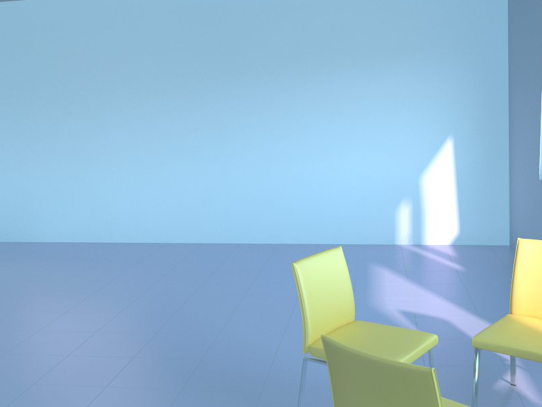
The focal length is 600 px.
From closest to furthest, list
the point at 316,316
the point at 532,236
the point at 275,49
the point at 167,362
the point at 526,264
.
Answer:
1. the point at 316,316
2. the point at 526,264
3. the point at 167,362
4. the point at 532,236
5. the point at 275,49

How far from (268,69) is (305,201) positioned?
1.30 metres

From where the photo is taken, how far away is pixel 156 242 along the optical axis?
6177 mm

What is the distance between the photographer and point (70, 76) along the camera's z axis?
6.09m

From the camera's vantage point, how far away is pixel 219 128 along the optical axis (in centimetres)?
584

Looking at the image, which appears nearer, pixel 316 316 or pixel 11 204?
pixel 316 316

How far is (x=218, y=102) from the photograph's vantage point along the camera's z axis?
19.1ft

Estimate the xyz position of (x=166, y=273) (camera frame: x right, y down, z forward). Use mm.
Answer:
(-867, 581, 4978)

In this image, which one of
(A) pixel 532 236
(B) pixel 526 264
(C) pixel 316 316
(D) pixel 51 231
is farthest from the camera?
(D) pixel 51 231

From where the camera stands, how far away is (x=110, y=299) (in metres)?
4.35

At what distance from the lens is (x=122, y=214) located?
20.4ft

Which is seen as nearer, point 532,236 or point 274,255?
point 532,236

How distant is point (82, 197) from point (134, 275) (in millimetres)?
1675

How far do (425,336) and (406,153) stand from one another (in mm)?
3344

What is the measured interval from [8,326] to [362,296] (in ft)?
7.71

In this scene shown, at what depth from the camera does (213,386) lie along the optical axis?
290 centimetres

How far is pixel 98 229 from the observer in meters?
6.30

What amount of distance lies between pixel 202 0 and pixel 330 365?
490 cm

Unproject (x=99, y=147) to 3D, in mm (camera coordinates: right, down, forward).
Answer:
(-1744, -570, 6142)

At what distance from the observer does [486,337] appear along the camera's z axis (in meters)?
2.38

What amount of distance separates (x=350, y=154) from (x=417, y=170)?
2.06 feet

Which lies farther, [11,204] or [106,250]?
[11,204]

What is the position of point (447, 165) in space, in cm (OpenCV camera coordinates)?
(161, -34, 549)
